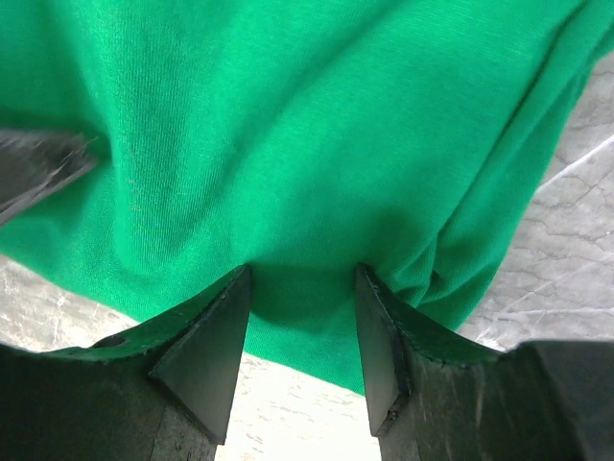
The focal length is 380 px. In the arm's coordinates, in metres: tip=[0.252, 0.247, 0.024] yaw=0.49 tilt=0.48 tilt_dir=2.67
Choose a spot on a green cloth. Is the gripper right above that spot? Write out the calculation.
Green cloth: at (301, 139)
Going straight down, the gripper lands at: (301, 275)
Offset right in the picture: about 0.004 m
Offset up in the picture: about 0.056 m
Picture right, in the arm's axes = (cos(yaw), sin(yaw)) = (cos(0.49), sin(0.49)) = (0.882, 0.471)
Picture up, in the arm's axes = (-sin(yaw), cos(yaw)) = (-0.471, 0.882)
Move = offset right * picture right + offset up * picture up = 0.004 * (0.882, 0.471) + 0.056 * (-0.471, 0.882) = (-0.023, 0.051) m
Target = tip + move = (0.252, 0.247) + (-0.023, 0.051) = (0.229, 0.298) m
Distance to move = sqrt((-0.023)^2 + 0.051^2) = 0.056 m
Lined up (within 0.02 m)? 0.056 >= 0.02, so no
